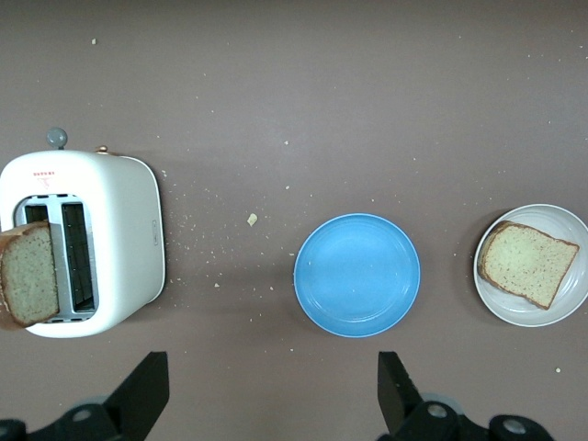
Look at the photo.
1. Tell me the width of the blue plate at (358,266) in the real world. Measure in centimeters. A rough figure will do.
approx. 20 cm
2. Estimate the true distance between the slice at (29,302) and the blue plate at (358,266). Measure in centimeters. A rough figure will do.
approx. 43 cm
